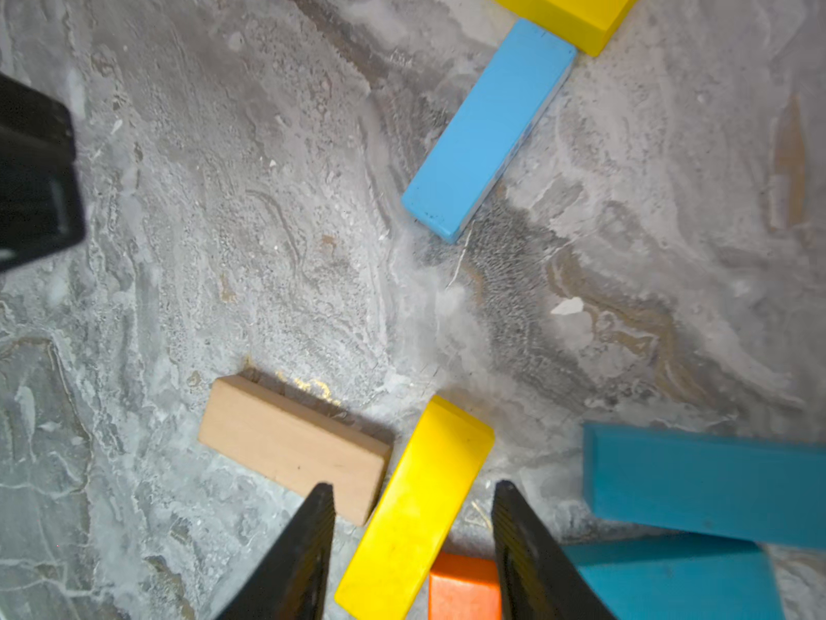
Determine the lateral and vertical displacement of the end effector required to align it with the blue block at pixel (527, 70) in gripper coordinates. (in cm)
The alignment correction needed for the blue block at pixel (527, 70) in the gripper's own frame is 4.4 centimetres right and 10.5 centimetres up.
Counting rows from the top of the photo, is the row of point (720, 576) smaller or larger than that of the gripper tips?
The row number is larger for point (720, 576).
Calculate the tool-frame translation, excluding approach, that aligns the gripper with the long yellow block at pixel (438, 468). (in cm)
Move the gripper 0.8 centimetres right and 2.9 centimetres down.
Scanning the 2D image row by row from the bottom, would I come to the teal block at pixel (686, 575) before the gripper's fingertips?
Yes.
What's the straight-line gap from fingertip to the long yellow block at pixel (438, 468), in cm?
approx 4.6 centimetres
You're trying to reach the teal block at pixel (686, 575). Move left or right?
It's right for the teal block at pixel (686, 575).
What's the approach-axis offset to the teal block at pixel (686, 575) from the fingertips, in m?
0.008 metres along the approach axis.
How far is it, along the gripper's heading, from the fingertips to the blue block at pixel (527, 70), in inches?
About 4.2 inches, forward only.
